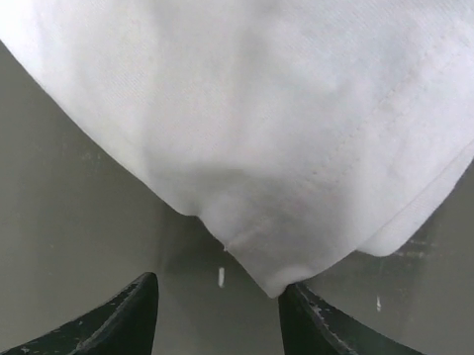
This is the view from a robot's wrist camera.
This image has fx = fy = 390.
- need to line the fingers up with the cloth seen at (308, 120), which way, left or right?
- Right, that's it.
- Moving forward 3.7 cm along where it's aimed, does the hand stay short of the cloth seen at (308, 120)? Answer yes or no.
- no
